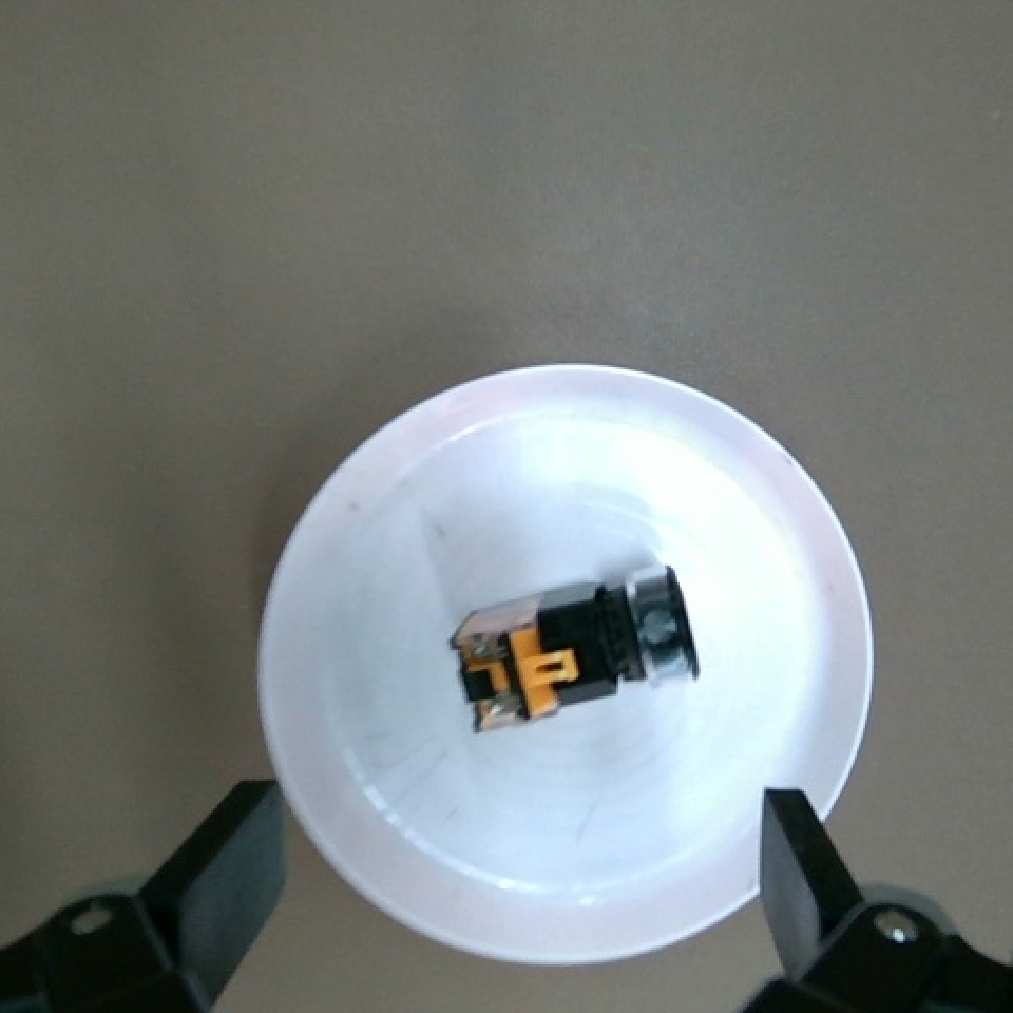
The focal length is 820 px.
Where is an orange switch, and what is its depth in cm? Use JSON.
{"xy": [572, 655], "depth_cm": 22.7}
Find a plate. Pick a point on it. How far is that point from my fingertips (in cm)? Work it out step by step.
Where the fingertips would meet: at (529, 807), depth ≈ 16.4 cm
Plate: at (750, 551), depth ≈ 26.1 cm
Ahead = object depth − fingertip depth = 26.1 − 16.4 = 9.7 cm
Right of the fingertips ≈ 6.4 cm
Down from the fingertips ≈ -4.6 cm
Total distance = √(ahead² + right² + down²) = √(9.7² + 6.4² + (-4.6)²) = 12.5 cm
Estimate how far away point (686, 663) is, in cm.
23.1
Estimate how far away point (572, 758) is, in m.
0.27
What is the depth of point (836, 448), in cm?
26.9
